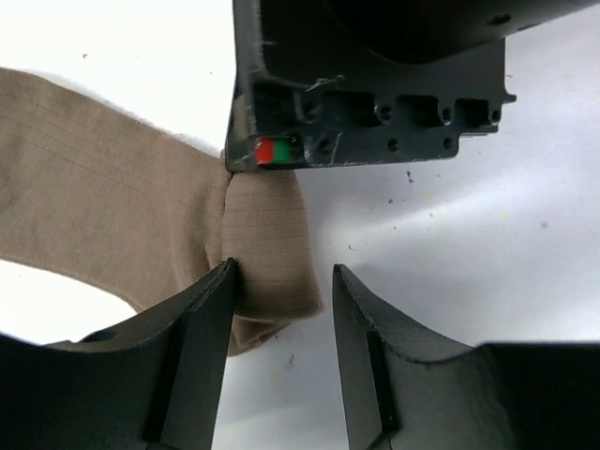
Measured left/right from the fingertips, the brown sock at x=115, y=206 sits 8.1 centimetres left.
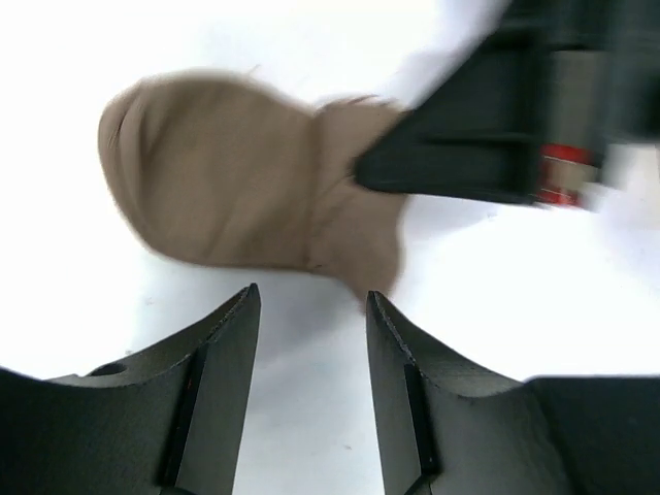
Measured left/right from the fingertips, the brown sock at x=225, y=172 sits 4.1 centimetres left.
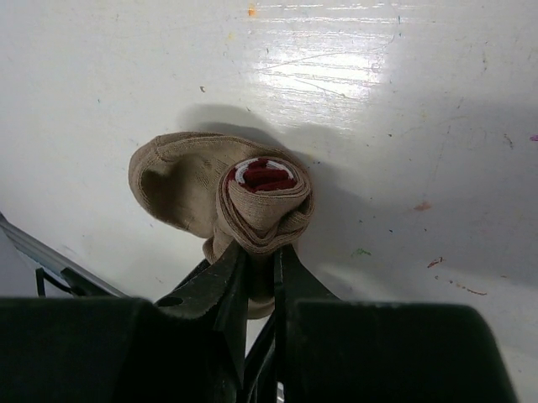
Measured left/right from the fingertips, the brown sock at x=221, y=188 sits 1.5 centimetres left.
